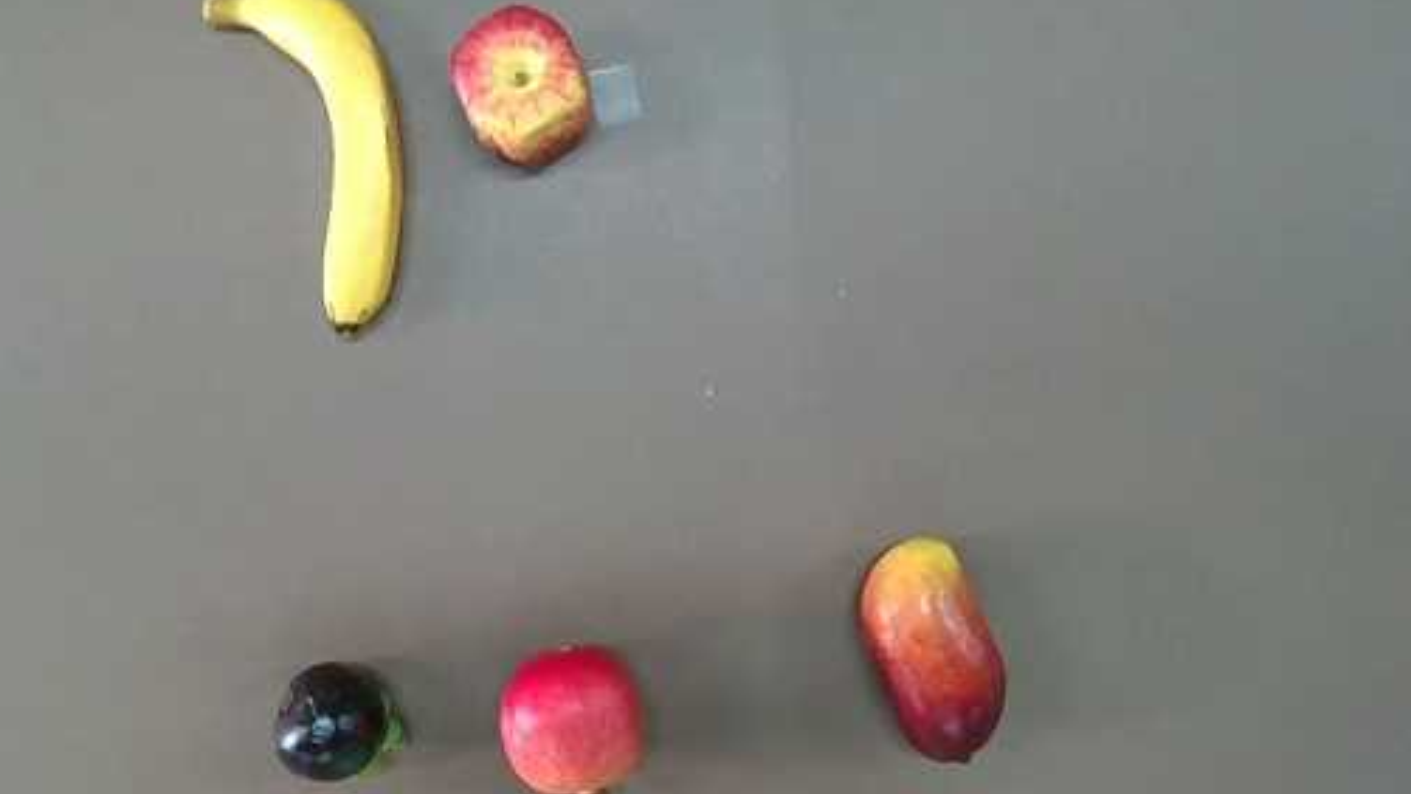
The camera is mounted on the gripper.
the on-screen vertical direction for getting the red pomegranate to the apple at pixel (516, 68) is up
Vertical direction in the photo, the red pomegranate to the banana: up.
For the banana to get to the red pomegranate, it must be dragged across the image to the right.
